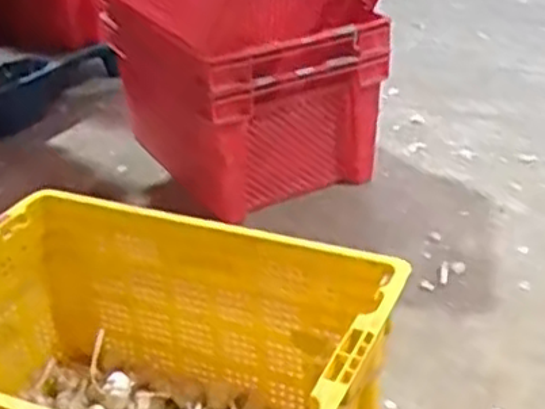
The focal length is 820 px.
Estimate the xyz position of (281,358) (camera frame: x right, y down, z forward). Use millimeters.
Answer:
(13, 230, 1228)

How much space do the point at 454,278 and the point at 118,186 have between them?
0.878m

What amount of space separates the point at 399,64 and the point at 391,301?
175.1 centimetres

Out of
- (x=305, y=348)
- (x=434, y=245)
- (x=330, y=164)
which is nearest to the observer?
(x=305, y=348)

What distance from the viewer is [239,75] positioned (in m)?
1.601

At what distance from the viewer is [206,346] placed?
1286 millimetres

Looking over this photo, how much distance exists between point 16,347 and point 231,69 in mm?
654

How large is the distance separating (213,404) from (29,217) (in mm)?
387

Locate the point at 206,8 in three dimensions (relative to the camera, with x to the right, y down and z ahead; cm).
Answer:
(-13.1, -39.1, 165.4)

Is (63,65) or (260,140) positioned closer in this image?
(260,140)

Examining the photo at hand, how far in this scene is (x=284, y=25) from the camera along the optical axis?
1.674 metres

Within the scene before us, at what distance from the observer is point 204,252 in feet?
4.021

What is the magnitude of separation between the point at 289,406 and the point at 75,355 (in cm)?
35.9

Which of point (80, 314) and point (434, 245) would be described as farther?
point (434, 245)

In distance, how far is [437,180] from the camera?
1935mm

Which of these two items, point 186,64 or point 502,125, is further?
point 502,125

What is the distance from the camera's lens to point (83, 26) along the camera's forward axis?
8.273 feet

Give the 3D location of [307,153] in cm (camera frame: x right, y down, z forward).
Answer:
(7.7, -11.2, 182.0)

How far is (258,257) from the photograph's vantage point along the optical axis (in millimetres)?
1218

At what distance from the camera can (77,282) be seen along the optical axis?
1.276 m

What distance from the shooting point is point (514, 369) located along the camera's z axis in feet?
4.391

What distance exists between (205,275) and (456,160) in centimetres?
100.0

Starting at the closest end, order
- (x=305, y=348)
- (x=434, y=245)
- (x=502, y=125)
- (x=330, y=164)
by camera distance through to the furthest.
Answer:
(x=305, y=348), (x=434, y=245), (x=330, y=164), (x=502, y=125)
